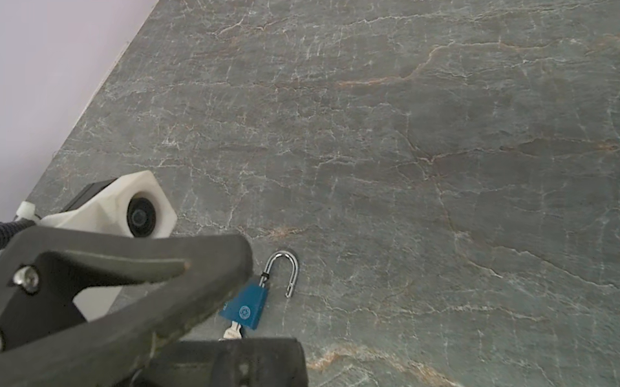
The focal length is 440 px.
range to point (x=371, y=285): 15.3 inches
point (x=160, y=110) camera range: 22.7 inches
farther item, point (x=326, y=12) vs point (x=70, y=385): point (x=326, y=12)
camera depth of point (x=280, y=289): 16.3 inches
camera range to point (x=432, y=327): 14.3 inches
